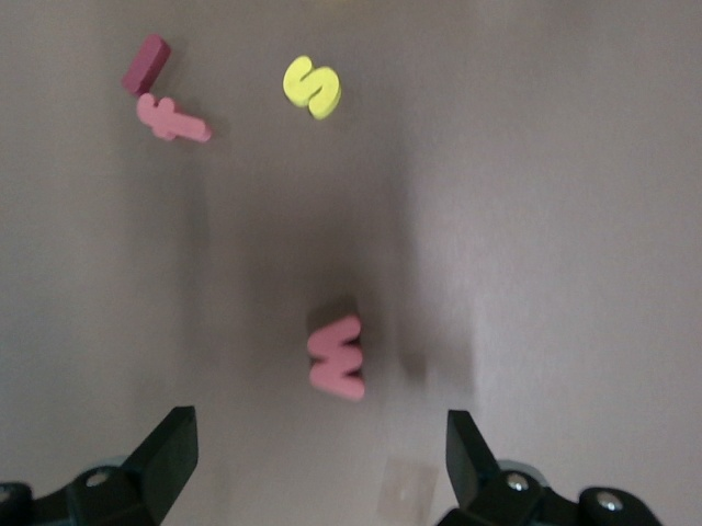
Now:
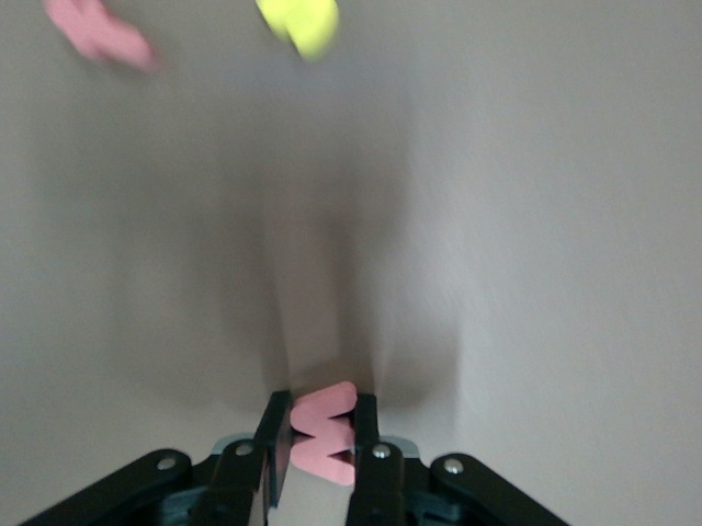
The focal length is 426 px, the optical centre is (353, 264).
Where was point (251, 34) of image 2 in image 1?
[281, 110]
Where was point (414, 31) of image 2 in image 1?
[404, 92]
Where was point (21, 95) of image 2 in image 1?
[120, 175]
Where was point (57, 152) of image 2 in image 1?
[145, 213]
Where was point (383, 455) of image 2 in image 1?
on the gripper
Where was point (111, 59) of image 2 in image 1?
[181, 141]
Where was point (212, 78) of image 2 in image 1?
[254, 146]
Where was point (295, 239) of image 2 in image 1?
[327, 261]
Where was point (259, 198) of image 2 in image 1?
[296, 232]
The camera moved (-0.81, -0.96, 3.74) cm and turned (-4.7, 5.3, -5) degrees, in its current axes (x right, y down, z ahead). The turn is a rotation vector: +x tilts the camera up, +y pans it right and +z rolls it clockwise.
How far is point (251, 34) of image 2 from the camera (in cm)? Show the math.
In image 1: (281, 110)
Lens distortion: small
With the camera's turn undone = (281, 110) rotated by (4.7, -5.3, 5) degrees = (253, 58)
Shift in y = 58 − 34 = 24 px
Pixels from centre = 58 − 264 = -206 px
Depth = (focal length × move down − pixels from centre × move ahead) / shift = (426 × (-0.96) − (-206) × 3.74) / 24 = (-408.96 − (-770.44)) / 24 = 361.48 / 24 = 15.1 cm
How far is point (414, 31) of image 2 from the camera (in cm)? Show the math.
In image 1: (404, 92)
Lens distortion: small
With the camera's turn undone = (404, 92) rotated by (4.7, -5.3, 5) degrees = (382, 55)
Shift in x = 382 − 414 = -32 px
Pixels from centre = 382 − 353 = 29 px
Depth = (focal length × move right − pixels from centre × move ahead) / shift = (426 × (-0.81) − 29 × 3.74) / (-32) = (-345.06 − 108.46) / (-32) = -453.52 / (-32) = 14.2 cm
